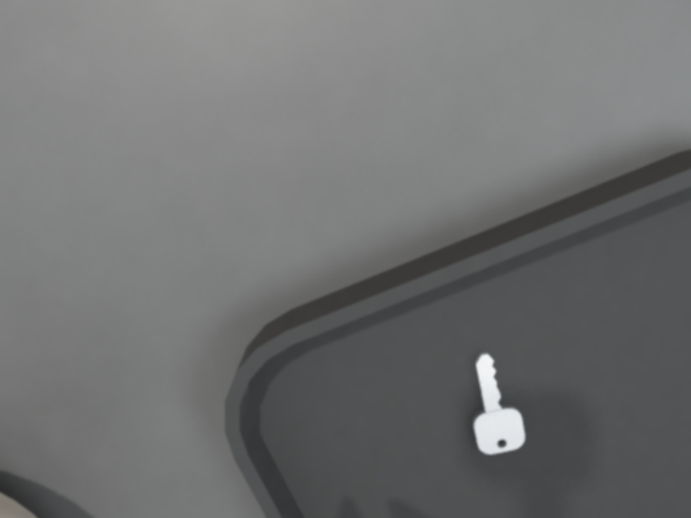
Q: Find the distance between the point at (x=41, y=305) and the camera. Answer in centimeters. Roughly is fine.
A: 22 centimeters
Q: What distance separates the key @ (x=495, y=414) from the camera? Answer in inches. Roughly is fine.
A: 9 inches
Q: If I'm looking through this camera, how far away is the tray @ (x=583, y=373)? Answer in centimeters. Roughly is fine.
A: 22 centimeters
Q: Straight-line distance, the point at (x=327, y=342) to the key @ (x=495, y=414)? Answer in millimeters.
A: 71 millimeters
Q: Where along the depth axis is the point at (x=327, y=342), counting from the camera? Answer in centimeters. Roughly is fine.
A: 22 centimeters
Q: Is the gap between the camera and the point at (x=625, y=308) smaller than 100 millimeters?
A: no
